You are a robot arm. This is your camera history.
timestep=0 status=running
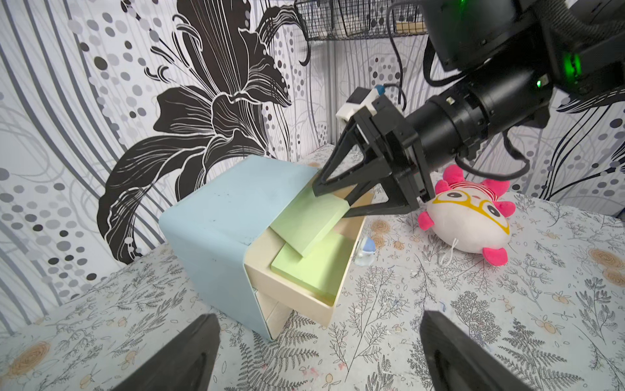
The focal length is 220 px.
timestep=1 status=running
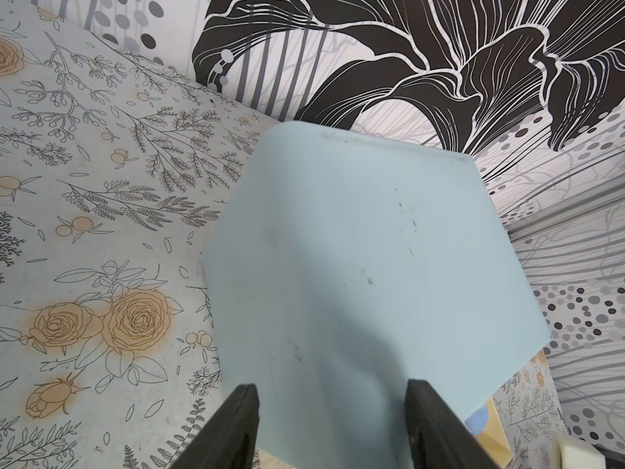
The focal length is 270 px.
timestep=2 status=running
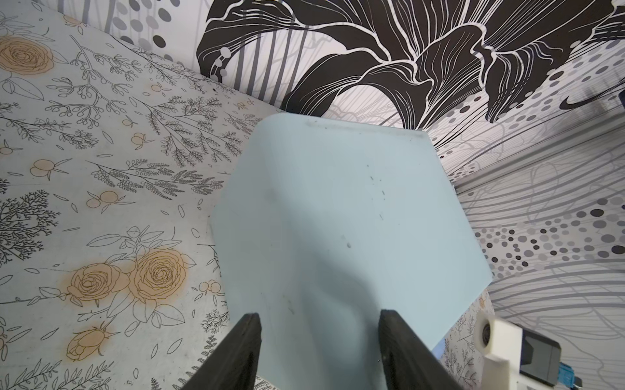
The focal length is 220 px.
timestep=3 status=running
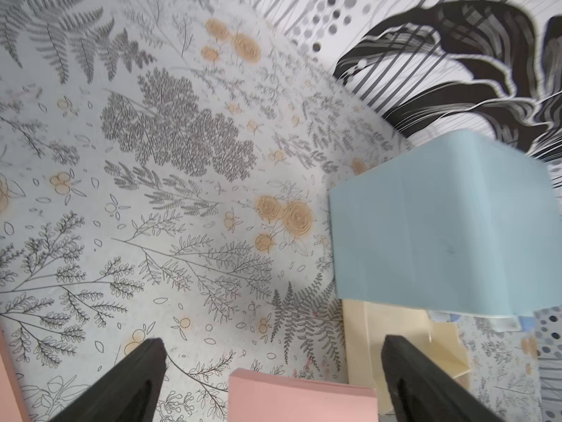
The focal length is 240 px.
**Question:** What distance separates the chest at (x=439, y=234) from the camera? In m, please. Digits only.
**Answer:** 0.194

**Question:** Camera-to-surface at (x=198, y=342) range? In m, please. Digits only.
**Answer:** 0.214

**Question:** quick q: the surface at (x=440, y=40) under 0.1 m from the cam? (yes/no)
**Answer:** No.

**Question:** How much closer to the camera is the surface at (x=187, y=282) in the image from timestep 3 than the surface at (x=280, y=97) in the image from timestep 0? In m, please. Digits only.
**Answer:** 0.391

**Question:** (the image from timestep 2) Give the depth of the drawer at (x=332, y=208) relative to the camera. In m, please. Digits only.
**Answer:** 0.106

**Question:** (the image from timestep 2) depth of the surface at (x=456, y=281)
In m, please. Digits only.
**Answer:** 0.143

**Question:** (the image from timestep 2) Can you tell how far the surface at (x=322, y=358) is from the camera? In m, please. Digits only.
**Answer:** 0.088

